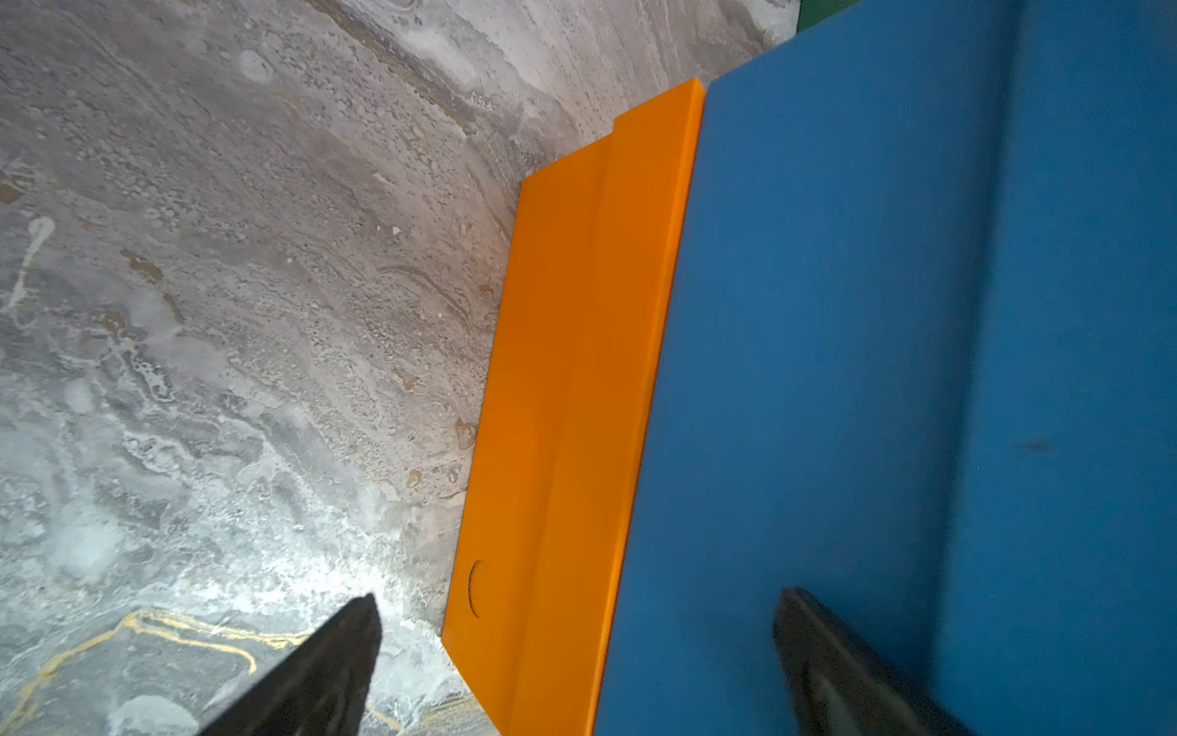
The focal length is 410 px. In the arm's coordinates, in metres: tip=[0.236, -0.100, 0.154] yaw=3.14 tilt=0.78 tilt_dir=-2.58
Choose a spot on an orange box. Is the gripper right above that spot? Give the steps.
Orange box: pixel (602, 205)
Going straight down, the gripper lands at: (395, 468)
Error right in the image ≈ 0.061 m
Error up in the image ≈ 0.109 m
Image right, in the arm's axes = (cos(yaw), sin(yaw)) = (cos(3.14), sin(3.14)) = (-1.000, 0.002)
Image up, in the arm's axes = (-sin(yaw), cos(yaw)) = (-0.002, -1.000)
Move = error right * image right + error up * image up = 0.061 * (-1.000, 0.002) + 0.109 * (-0.002, -1.000) = (-0.061, -0.109) m
Target = tip + move = (0.236, -0.100) + (-0.061, -0.109) = (0.175, -0.209) m
Distance to move = sqrt((-0.061)^2 + (-0.109)^2) = 0.125 m
Lined up (within 0.02 m)? 0.125 >= 0.02, so no
